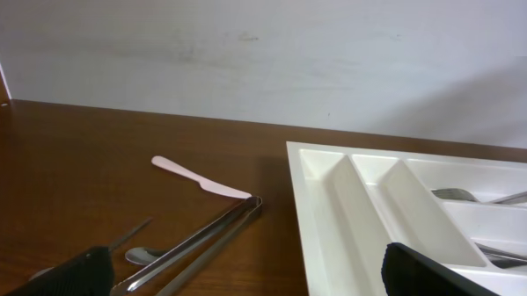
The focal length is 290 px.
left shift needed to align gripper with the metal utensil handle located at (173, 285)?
yes
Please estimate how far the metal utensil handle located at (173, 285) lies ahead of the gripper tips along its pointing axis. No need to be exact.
That'd be 11 centimetres.
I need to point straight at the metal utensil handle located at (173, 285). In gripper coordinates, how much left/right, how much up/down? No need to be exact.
The gripper should go 7 centimetres left and 15 centimetres down.
